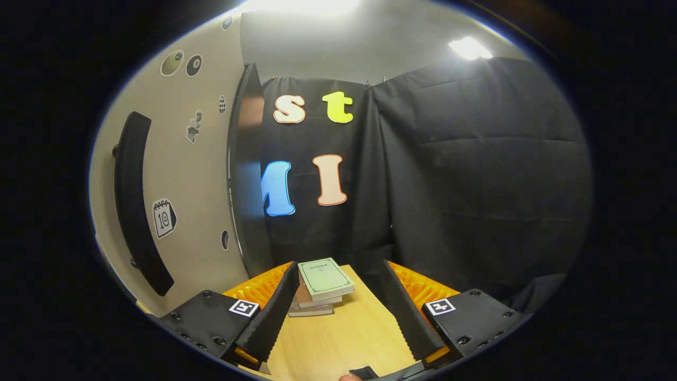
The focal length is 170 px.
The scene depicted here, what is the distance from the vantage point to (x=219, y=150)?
0.828ft

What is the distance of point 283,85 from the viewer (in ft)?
2.483

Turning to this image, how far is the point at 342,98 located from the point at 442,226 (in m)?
0.954

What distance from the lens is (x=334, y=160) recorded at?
0.848m

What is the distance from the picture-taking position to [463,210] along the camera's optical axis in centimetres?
55.6

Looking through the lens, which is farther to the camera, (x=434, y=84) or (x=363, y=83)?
(x=363, y=83)

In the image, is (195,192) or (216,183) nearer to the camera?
(195,192)

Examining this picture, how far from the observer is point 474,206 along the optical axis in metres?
0.517

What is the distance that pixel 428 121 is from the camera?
0.643 metres

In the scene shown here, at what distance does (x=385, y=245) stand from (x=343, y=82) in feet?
3.871

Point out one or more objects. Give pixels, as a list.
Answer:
- worktop [344, 338]

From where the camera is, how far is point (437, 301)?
2.49 inches

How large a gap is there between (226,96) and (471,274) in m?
1.057

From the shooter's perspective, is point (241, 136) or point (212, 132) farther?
point (241, 136)

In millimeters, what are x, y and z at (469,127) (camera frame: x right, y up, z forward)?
(533, 311, 492)

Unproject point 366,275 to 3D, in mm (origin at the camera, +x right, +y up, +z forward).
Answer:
(166, -577, 939)

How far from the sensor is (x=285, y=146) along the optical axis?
761mm

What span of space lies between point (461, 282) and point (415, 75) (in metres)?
1.212
